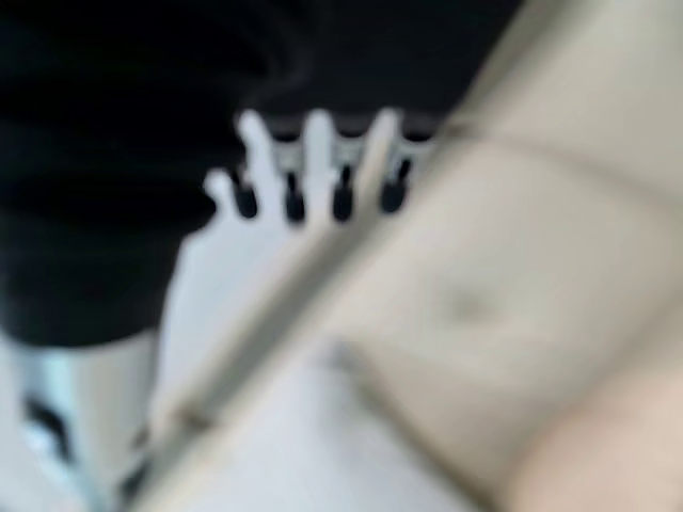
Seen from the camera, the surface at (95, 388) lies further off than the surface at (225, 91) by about 7.0 centimeters.
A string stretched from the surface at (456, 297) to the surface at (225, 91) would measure 44.0 centimeters.
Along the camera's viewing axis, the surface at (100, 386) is 13.5 centimeters out.
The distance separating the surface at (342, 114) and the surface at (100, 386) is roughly 13.8 centimeters.
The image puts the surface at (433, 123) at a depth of 9.9 centimeters.
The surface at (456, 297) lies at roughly 45.4 centimeters from the camera.
